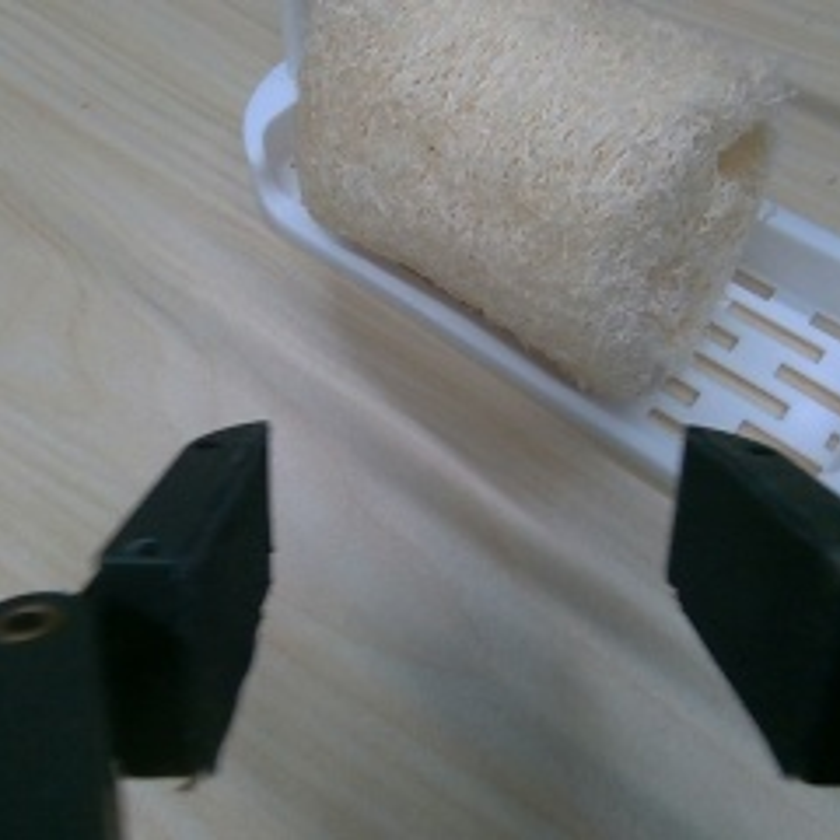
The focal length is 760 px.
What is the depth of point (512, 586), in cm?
14.0
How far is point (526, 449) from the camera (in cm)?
15.3
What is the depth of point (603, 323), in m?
0.122
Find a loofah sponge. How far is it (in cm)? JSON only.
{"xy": [537, 131], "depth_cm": 11.4}
